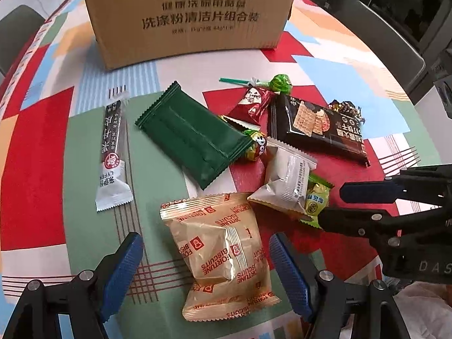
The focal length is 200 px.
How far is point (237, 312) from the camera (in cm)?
10.4
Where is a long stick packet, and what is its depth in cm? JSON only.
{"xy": [113, 149], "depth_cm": 14.9}
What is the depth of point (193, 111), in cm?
15.7
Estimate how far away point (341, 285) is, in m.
0.063
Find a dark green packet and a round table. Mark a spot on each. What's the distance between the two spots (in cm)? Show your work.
Dark green packet: pixel (192, 133), depth ≈ 15.6 cm
Round table: pixel (37, 169), depth ≈ 15.3 cm
Gap across the image ≈ 16.2 cm
Depth gap = 15.6 - 15.3 = 0.3 cm
Total distance = √(gap across the image² + depth gap²) = √(16.2² + 0.3²) = 16.2 cm
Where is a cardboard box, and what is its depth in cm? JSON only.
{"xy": [189, 7], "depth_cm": 15.1}
